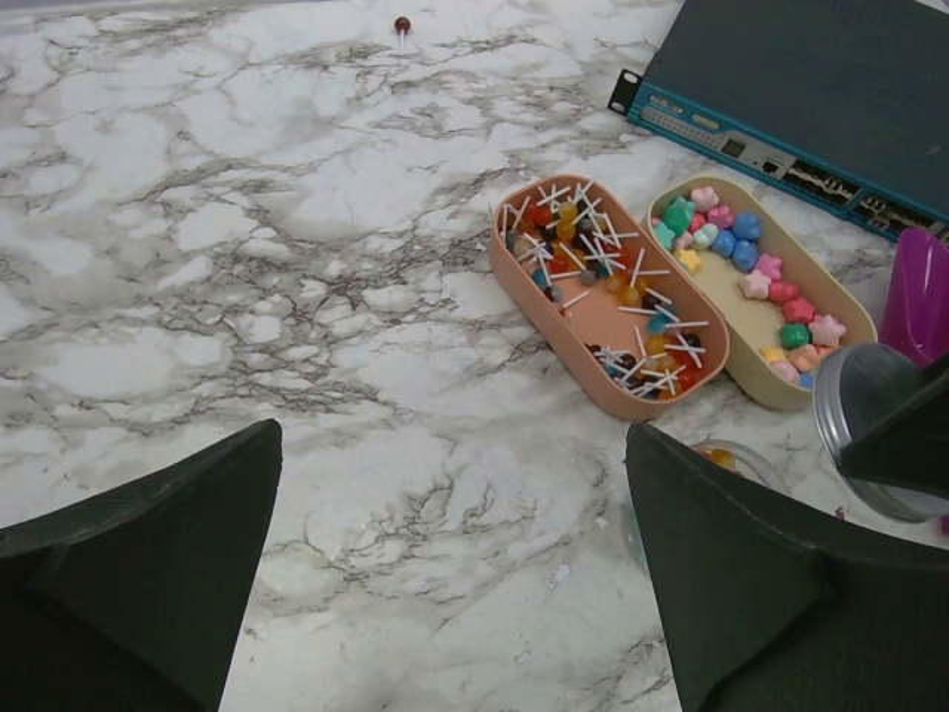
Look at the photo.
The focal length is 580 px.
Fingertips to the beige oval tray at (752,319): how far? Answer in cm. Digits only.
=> 37.8
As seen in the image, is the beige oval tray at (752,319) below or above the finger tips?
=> above
